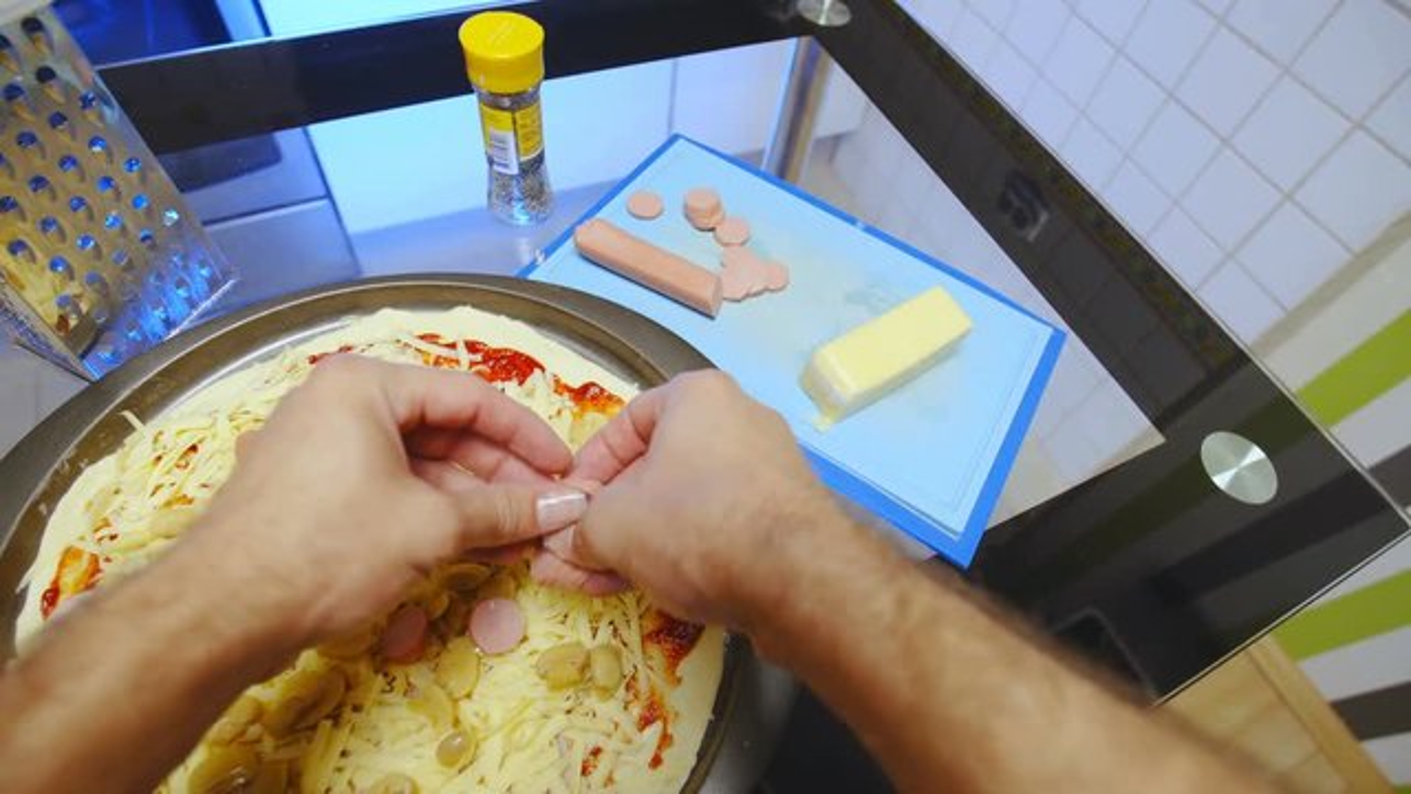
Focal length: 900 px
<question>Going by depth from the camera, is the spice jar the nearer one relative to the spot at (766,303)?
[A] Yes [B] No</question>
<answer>A</answer>
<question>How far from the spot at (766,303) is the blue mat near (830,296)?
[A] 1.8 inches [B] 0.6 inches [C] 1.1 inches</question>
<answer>A</answer>
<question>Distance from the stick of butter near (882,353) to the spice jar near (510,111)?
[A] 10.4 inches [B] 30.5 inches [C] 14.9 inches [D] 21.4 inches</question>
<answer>A</answer>
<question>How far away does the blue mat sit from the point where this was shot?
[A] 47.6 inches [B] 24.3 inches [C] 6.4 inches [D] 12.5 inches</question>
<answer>B</answer>
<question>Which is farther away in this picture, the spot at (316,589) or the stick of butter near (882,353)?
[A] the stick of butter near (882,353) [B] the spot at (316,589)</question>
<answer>A</answer>
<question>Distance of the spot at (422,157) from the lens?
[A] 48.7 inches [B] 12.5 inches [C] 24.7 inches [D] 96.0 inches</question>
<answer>C</answer>
